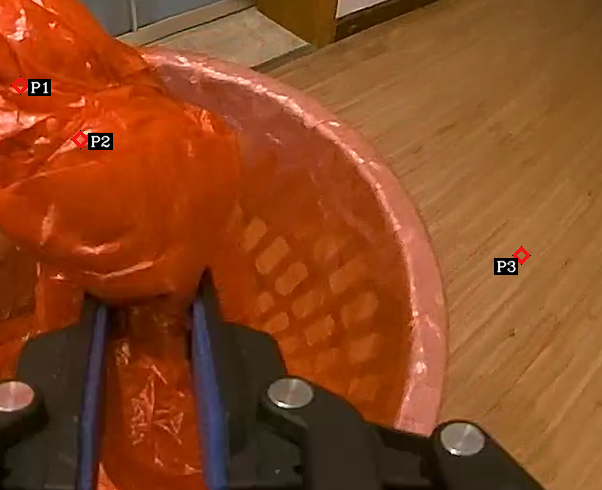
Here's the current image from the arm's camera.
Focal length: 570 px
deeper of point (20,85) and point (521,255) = point (521,255)
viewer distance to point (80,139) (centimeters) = 9.4
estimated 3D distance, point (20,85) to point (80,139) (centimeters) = 1.8
